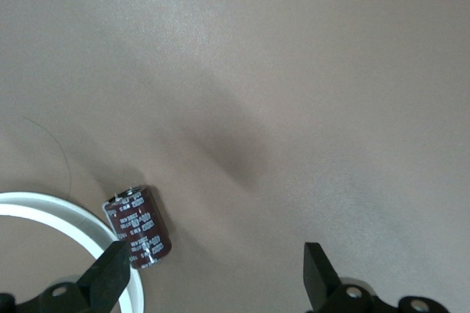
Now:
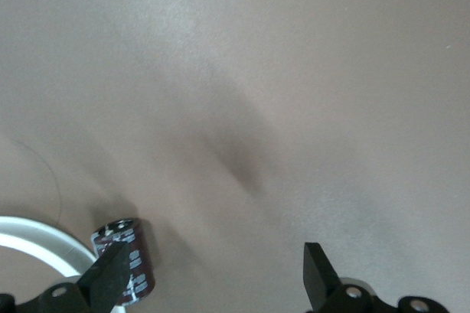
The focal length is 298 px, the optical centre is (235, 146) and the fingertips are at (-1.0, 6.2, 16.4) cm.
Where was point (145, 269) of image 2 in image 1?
[159, 231]
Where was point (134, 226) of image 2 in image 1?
[141, 190]
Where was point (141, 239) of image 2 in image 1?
[150, 203]
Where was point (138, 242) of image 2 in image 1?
[148, 204]
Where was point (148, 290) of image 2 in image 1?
[165, 252]
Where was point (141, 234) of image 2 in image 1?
[150, 198]
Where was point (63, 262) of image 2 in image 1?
[77, 229]
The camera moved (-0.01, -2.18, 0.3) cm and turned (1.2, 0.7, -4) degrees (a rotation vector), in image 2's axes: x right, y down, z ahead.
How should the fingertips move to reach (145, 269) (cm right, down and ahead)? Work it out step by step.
In image 1: (159, 231)
Lens distortion: small
Corrected for the turn = (159, 231) rotated by (-1.2, -0.7, 4) degrees = (149, 232)
Disparity in y = 232 - 269 = -37 px
Pixels from centre = 232 - 146 = 86 px
Depth = (focal length * move down - pixels from centre * move ahead) / disparity = (298 * (-2.18) - 86 * 0.3) / (-37) = (-649.64 - 25.8) / (-37) = -675.44 / (-37) = 18.3 cm
Right of the camera = (x - centre x) * depth / focal length = (145 - 235) * 18.3 / 298 = -5.5 cm
Down from the camera = (y - centre y) * depth / focal length = (269 - 146) * 18.3 / 298 = 7.6 cm
Offset = (right, down, depth) - fingertips = (-5.5, 7.6, 18.3) - (-1.0, 6.2, 16.4) = (-4.5, 1.4, 1.9) cm
If I closed now, would that point be between the fingertips? no
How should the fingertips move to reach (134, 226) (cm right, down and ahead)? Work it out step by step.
In image 1: (141, 190)
Lens distortion: small
Corrected for the turn = (141, 190) rotated by (-1.2, -0.7, 4) degrees = (134, 190)
Disparity in y = 190 - 226 = -36 px
Pixels from centre = 190 - 146 = 44 px
Depth = (focal length * move down - pixels from centre * move ahead) / disparity = (298 * (-2.18) - 44 * 0.3) / (-36) = (-649.64 - 13.2) / (-36) = -662.84 / (-36) = 18.4 cm
Right of the camera = (x - centre x) * depth / focal length = (134 - 235) * 18.4 / 298 = -6.2 cm
Down from the camera = (y - centre y) * depth / focal length = (226 - 146) * 18.4 / 298 = 4.9 cm
Offset = (right, down, depth) - fingertips = (-6.2, 4.9, 18.4) - (-1.0, 6.2, 16.4) = (-5.2, -1.3, 2.0) cm
If I closed now, would that point be between the fingertips? no
